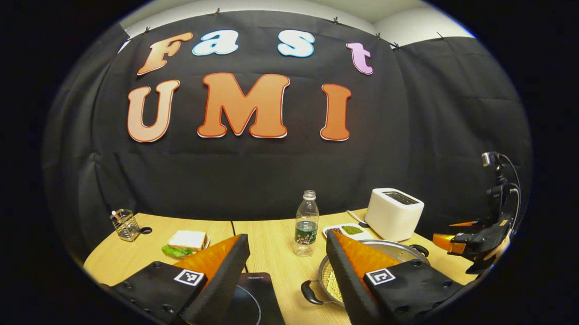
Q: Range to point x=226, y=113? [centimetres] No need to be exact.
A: About 59 centimetres.
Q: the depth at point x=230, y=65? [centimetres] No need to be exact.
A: About 54 centimetres.
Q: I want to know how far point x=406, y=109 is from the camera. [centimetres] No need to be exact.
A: About 81 centimetres.
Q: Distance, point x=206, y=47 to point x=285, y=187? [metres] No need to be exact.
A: About 0.82 metres.
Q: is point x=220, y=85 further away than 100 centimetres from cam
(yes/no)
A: No.
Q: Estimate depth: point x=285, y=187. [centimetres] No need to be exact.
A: About 73 centimetres.
